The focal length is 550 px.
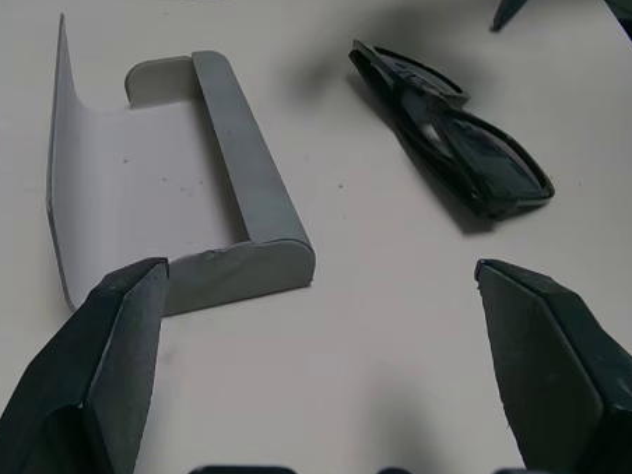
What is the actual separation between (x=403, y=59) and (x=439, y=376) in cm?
21.4

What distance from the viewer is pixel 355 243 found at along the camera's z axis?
222 millimetres

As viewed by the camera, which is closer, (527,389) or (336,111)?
(527,389)

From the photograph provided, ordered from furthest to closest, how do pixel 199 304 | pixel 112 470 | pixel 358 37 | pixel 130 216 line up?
pixel 358 37 → pixel 130 216 → pixel 199 304 → pixel 112 470

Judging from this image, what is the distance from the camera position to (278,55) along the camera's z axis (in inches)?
14.16

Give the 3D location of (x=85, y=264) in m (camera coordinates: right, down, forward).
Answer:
(-0.090, 0.011, 0.209)

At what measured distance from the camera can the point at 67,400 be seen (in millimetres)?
74

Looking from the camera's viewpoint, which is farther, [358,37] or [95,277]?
[358,37]

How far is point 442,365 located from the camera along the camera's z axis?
0.586ft

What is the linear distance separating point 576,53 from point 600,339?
32.0 centimetres

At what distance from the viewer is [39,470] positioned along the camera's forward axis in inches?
2.68

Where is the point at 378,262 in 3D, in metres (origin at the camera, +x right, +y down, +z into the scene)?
(0.024, 0.010, 0.214)

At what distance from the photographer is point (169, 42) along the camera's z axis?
37.7 centimetres

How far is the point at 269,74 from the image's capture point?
33.7cm

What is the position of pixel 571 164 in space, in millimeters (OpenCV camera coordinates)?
(119, -34, 265)

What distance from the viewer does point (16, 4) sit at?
436 millimetres

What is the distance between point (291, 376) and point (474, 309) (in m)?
0.070

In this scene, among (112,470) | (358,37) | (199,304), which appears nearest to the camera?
(112,470)

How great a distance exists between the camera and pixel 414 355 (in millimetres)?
181

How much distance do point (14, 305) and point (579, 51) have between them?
1.161 feet

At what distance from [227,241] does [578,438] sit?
157 mm

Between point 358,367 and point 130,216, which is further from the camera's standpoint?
point 130,216

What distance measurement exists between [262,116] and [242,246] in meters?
0.133
